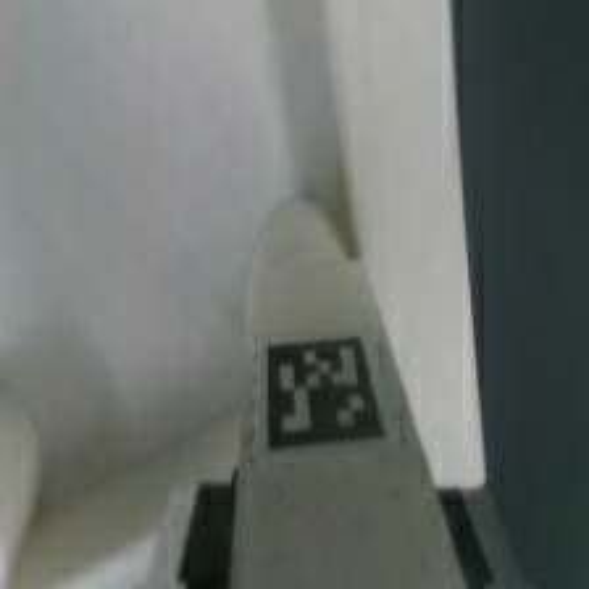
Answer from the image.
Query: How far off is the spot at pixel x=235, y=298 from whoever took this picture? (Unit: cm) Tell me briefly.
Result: The spot at pixel x=235, y=298 has a depth from the camera of 14.0 cm.
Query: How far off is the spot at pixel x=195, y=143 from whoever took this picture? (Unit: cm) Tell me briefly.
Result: The spot at pixel x=195, y=143 has a depth from the camera of 12.9 cm.
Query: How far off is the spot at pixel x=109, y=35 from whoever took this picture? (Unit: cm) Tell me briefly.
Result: The spot at pixel x=109, y=35 has a depth from the camera of 12.1 cm.
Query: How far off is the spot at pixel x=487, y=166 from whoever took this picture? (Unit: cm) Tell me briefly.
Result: The spot at pixel x=487, y=166 has a depth from the camera of 13.7 cm.
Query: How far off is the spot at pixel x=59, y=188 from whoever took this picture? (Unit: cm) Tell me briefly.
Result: The spot at pixel x=59, y=188 has a depth from the camera of 13.0 cm.
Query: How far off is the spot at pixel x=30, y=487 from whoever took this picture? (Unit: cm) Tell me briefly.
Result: The spot at pixel x=30, y=487 has a depth from the camera of 14.2 cm.
